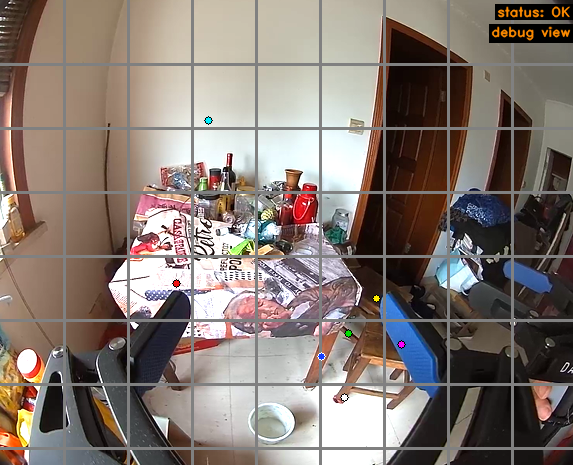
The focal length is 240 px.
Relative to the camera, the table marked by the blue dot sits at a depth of 91.0 centimeters.
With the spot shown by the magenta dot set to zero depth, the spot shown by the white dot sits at 86.3 centimeters.
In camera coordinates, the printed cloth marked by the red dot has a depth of 63.5 centimeters.
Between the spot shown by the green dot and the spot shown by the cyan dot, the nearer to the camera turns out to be the spot shown by the cyan dot.
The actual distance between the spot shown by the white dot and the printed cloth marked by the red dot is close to 95.8 centimeters.
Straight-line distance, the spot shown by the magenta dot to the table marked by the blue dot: 95.1 centimeters.
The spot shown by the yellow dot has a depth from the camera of 110.5 centimeters.
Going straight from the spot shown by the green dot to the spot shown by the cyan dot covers 140.4 centimeters.
